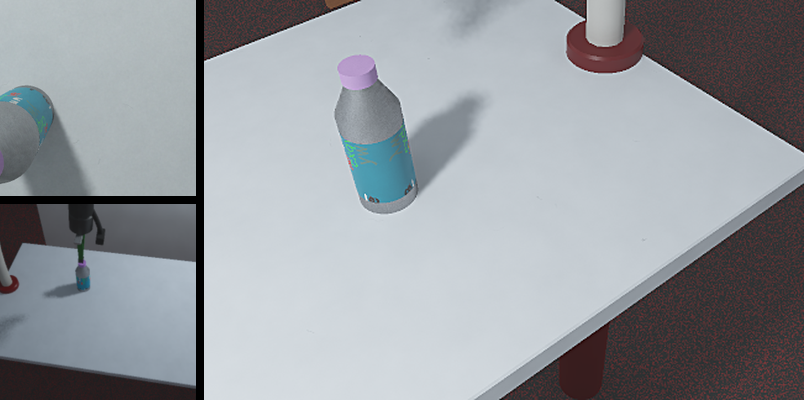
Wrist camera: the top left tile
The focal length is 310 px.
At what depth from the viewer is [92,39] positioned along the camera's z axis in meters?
0.306

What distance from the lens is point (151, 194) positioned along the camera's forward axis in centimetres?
33.6

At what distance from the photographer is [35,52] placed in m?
0.308

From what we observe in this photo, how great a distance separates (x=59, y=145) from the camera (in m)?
0.325

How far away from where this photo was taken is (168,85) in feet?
1.037

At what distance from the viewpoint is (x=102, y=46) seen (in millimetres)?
308

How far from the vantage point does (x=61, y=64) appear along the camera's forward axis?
1.018 ft
